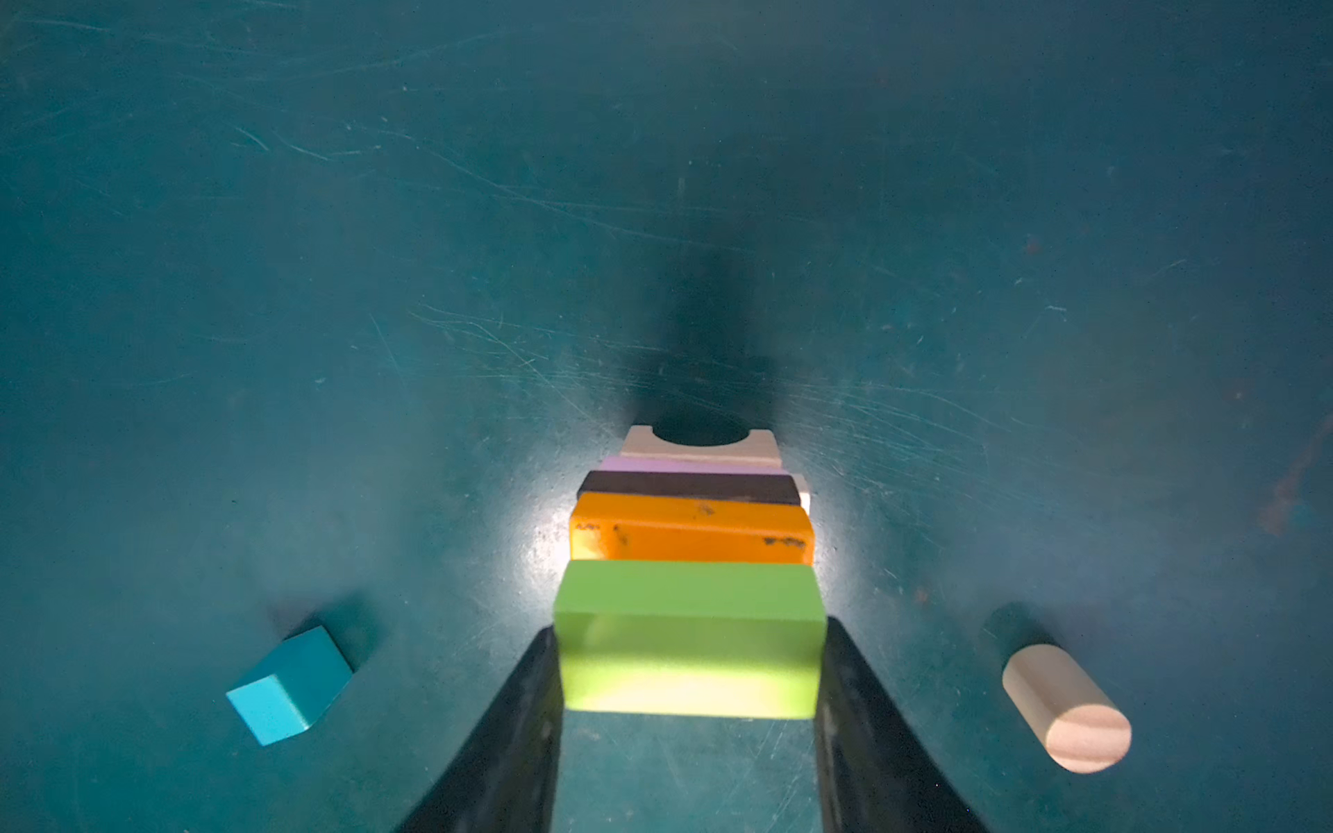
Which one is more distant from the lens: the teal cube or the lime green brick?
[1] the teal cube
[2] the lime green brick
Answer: 1
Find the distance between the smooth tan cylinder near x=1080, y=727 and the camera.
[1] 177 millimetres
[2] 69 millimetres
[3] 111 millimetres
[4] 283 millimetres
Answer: 1
